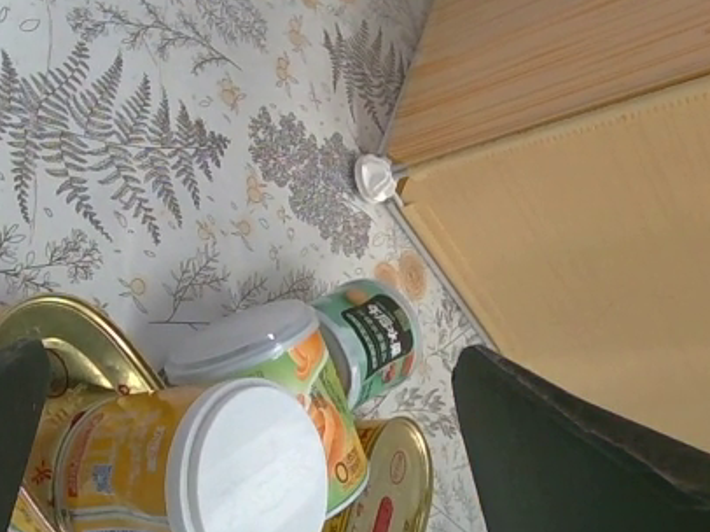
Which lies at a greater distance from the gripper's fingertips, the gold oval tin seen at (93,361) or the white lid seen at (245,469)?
the gold oval tin
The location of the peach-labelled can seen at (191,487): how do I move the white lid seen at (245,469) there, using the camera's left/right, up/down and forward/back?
left by 0.6 in, then down by 0.0 in, then back by 0.5 in
